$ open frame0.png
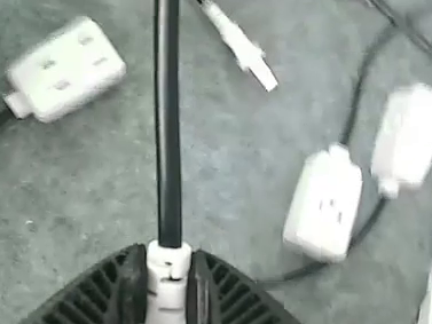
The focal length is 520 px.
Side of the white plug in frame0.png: left.
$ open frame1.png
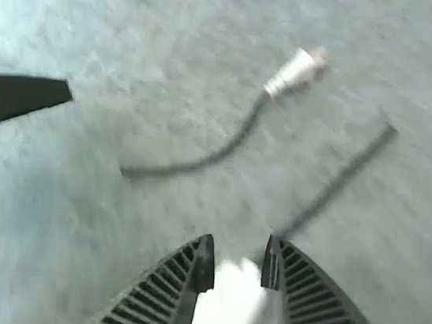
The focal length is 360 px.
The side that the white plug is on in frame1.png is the right.
